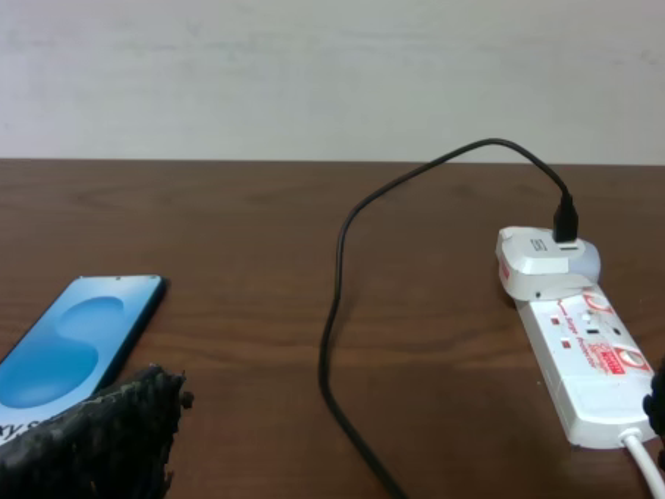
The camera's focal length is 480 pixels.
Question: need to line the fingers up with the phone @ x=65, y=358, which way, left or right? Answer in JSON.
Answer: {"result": "left"}

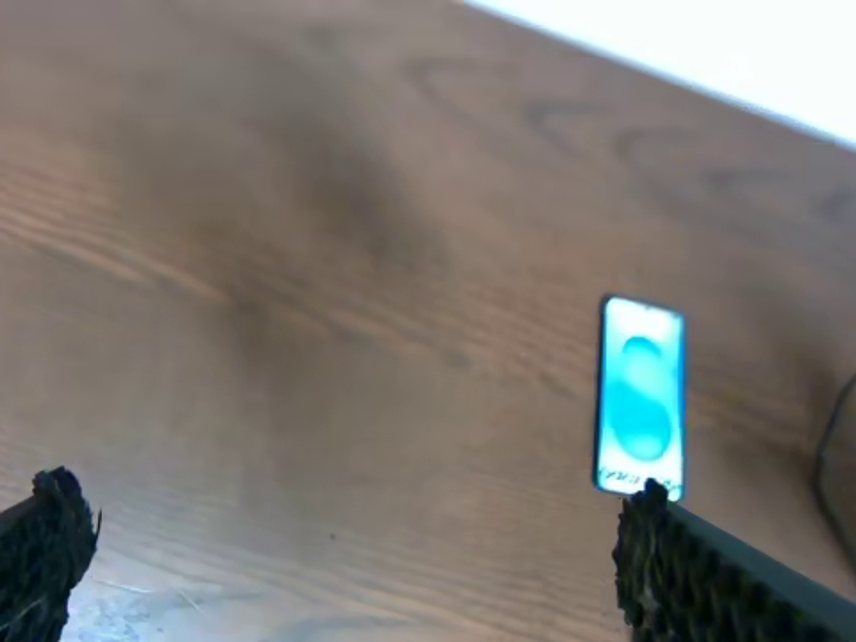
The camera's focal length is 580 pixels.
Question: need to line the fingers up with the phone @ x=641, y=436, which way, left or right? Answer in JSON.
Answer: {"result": "right"}

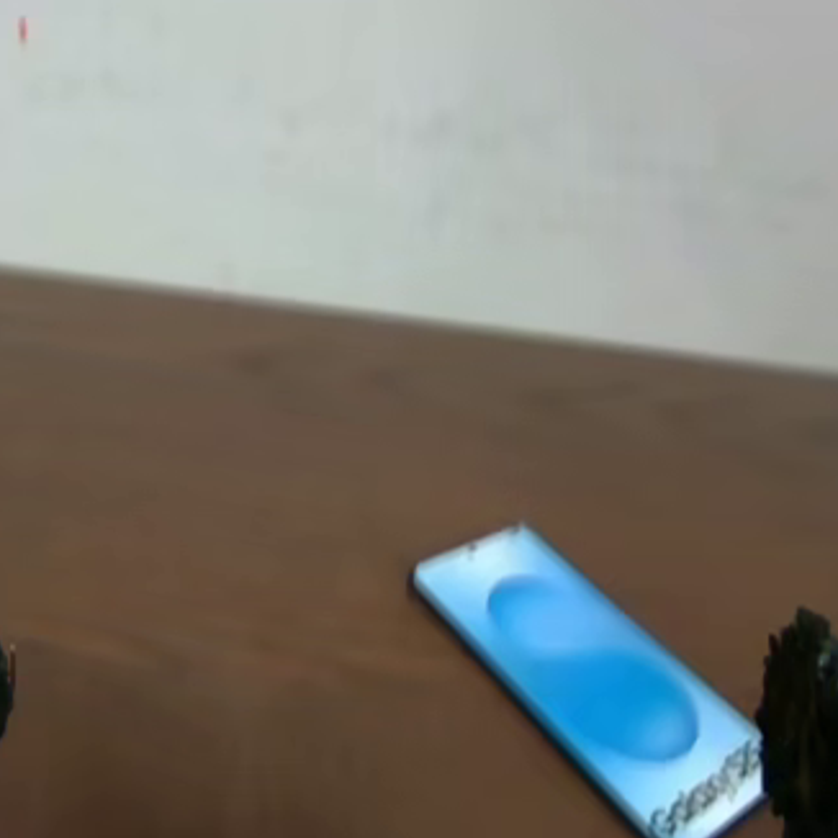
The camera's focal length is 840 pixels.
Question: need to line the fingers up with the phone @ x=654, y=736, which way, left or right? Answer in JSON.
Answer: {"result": "right"}

